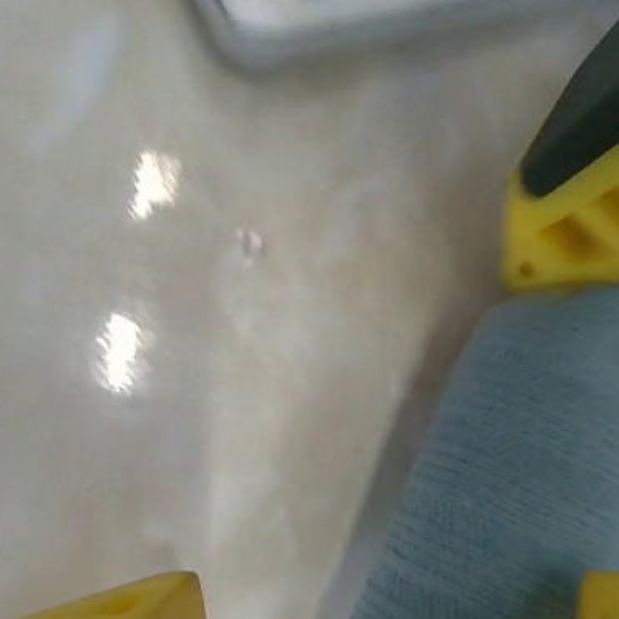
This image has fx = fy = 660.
The calculator located at (274, 7) lies roughly 10 cm from the fingertips.
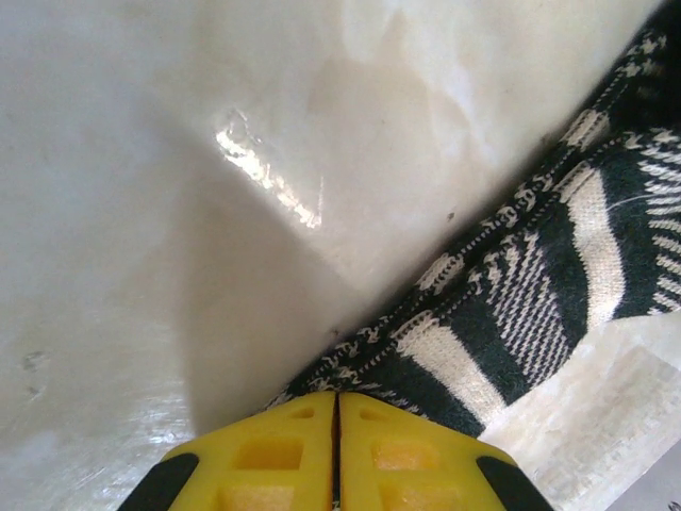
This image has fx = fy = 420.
The black-and-white striped fabric sock located at (578, 254) lies roughly 7 cm from the fingertips.
